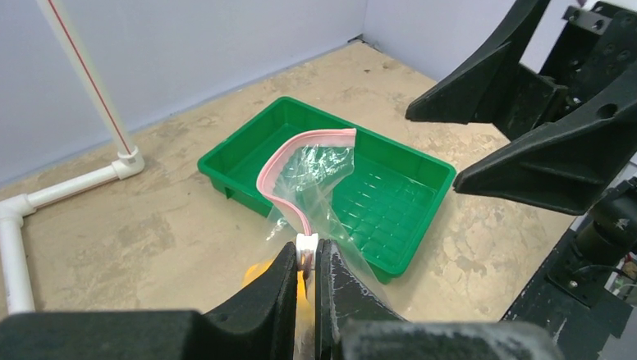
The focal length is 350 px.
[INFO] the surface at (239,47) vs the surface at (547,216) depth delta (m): 0.222
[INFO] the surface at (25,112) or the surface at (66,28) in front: surface at (66,28)
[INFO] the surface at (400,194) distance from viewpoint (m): 0.625
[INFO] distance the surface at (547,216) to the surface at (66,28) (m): 0.779
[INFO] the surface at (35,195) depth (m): 0.572
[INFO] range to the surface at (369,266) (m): 0.488
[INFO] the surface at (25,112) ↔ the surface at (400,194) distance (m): 0.657
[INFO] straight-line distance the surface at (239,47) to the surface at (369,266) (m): 0.600
